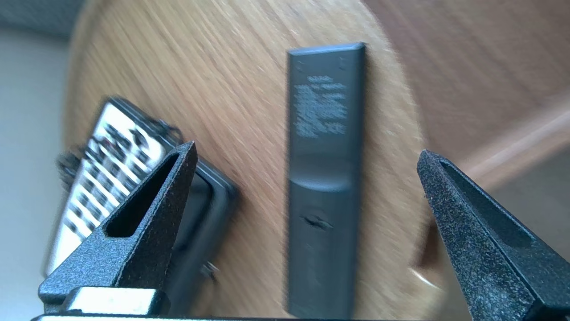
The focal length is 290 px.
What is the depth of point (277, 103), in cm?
23.0
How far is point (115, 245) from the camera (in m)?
0.076
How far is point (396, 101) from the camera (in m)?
0.183
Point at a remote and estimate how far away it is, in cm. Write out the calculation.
Pixel: (323, 178)
Edge pixels: (288, 180), (360, 181)
Size in pixels = sqrt((360 - 288)^2 + (181 - 180)^2) = 72 px
True size: about 4.6 cm
Depth = focal length * true size / size in pixels = 290 * 4.6 / 72 = 18.5 cm
